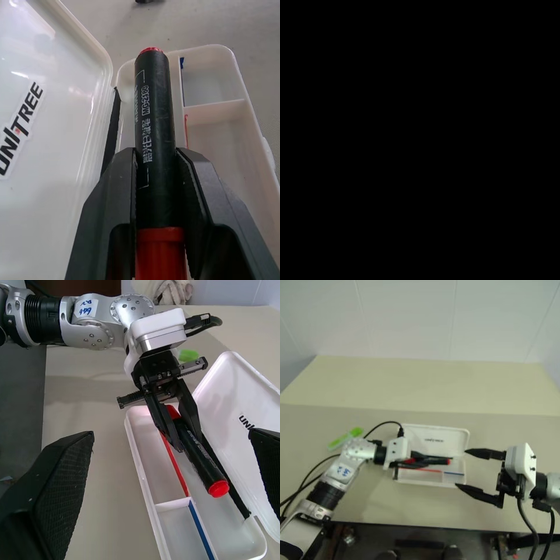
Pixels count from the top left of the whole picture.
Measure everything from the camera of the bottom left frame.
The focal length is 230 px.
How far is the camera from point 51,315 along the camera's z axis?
27.6 centimetres

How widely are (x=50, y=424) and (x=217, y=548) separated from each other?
23.7 cm

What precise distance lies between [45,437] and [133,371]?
134 millimetres

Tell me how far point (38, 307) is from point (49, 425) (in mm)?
143

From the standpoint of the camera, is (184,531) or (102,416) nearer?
(184,531)

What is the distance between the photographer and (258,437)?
93 millimetres

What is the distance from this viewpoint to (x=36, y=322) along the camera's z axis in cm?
27.9

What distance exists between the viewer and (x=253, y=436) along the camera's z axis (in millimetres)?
98

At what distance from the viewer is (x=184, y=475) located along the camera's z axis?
0.813ft

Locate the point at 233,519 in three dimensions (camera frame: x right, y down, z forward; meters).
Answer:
(0.089, 0.095, 0.212)

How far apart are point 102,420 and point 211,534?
7.59 inches

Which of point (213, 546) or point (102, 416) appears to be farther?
point (102, 416)

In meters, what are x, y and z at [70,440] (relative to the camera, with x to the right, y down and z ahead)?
(-0.024, 0.007, 0.082)

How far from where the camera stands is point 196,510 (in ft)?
0.677

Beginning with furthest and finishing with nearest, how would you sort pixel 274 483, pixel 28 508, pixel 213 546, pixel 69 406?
pixel 69 406
pixel 213 546
pixel 274 483
pixel 28 508

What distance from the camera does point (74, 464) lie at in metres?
0.079

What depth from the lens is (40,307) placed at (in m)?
0.274
